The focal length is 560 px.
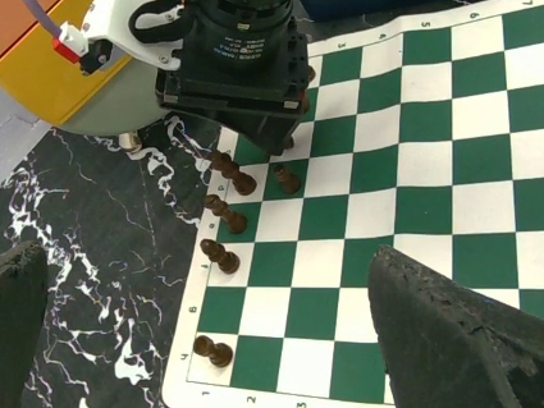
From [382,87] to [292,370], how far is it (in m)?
0.23

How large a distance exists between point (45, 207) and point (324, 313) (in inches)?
14.01

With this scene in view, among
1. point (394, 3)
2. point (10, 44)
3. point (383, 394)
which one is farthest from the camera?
point (394, 3)

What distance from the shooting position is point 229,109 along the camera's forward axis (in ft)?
1.21

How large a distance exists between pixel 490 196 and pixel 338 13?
0.24m

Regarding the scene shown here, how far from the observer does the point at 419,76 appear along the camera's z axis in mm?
446

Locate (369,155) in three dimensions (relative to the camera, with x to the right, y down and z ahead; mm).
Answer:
(73, -37, 431)

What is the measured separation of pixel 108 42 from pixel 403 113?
0.745ft

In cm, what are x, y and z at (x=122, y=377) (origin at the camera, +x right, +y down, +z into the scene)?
(-12.0, 13.9, 43.5)

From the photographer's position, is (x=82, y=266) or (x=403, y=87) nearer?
(x=403, y=87)

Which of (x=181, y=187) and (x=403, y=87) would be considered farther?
(x=181, y=187)

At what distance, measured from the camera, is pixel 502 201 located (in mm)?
370

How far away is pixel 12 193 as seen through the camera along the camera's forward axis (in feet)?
2.07

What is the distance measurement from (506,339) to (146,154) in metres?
0.50

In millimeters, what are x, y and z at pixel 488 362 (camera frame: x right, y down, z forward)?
(32, 24, 88)

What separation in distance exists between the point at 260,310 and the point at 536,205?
195 millimetres

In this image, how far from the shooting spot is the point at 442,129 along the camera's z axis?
0.41 metres

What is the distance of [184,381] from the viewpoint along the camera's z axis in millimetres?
408

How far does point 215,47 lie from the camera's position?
1.103ft

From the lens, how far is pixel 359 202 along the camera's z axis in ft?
1.36

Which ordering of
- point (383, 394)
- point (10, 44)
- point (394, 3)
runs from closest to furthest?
1. point (383, 394)
2. point (10, 44)
3. point (394, 3)

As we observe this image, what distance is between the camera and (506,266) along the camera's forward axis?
1.148ft
